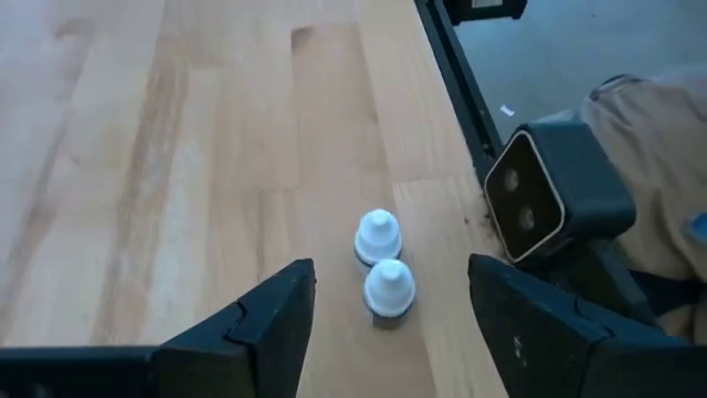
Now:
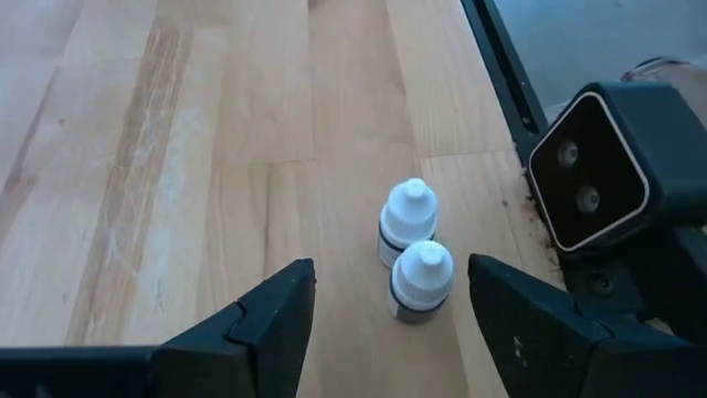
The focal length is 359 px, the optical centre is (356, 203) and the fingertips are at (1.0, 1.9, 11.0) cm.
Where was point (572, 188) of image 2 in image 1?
[515, 208]
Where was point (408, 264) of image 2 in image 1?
[374, 279]
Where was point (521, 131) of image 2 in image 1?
[482, 155]
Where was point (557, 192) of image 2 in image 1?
[505, 212]
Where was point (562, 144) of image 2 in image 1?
[507, 172]
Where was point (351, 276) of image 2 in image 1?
[335, 288]
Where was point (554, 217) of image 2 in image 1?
[504, 232]
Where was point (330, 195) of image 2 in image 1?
[314, 218]
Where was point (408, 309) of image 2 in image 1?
[379, 316]
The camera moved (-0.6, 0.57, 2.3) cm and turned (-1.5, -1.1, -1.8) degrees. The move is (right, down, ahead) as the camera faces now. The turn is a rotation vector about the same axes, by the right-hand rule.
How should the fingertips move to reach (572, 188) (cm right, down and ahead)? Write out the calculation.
In image 1: (515, 208)
Lens distortion: small
Corrected for the turn = (515, 208) rotated by (1.5, 1.1, 1.8) degrees = (523, 204)
Disparity in x = 523 - 572 = -49 px
Pixels from centre = 523 - 356 = 167 px
Depth = (focal length · move right - pixels from centre · move ahead) / disparity = (359 · (-0.6) - 167 · 2.3) / (-49) = (-215.4 - 384.1) / (-49) = -599.5 / (-49) = 12.2 cm
Right of the camera = (x - centre x) · depth / focal length = (572 - 356) · 12.2 / 359 = 7.3 cm
Down from the camera = (y - centre y) · depth / focal length = (188 - 203) · 12.2 / 359 = -0.5 cm
Offset = (right, down, depth) - fingertips = (7.3, -0.5, 12.2) - (1.0, 1.9, 11.0) = (6.3, -2.4, 1.2) cm
Between the fingers? no
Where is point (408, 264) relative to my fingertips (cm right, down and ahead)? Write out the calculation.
In image 1: (374, 279)
Lens distortion: small
Corrected for the turn = (374, 279) rotated by (1.5, 1.1, 1.8) degrees = (379, 270)
Disparity in x = 379 - 408 = -29 px
Pixels from centre = 379 - 356 = 23 px
Depth = (focal length · move right - pixels from centre · move ahead) / disparity = (359 · (-0.6) - 23 · 2.3) / (-29) = (-215.4 - 52.9) / (-29) = -268.3 / (-29) = 9.3 cm
Right of the camera = (x - centre x) · depth / focal length = (408 - 356) · 9.3 / 359 = 1.3 cm
Down from the camera = (y - centre y) · depth / focal length = (264 - 203) · 9.3 / 359 = 1.6 cm
Offset = (right, down, depth) - fingertips = (1.3, 1.6, 9.3) - (1.0, 1.9, 11.0) = (0.3, -0.3, -1.7) cm
Between the fingers? yes
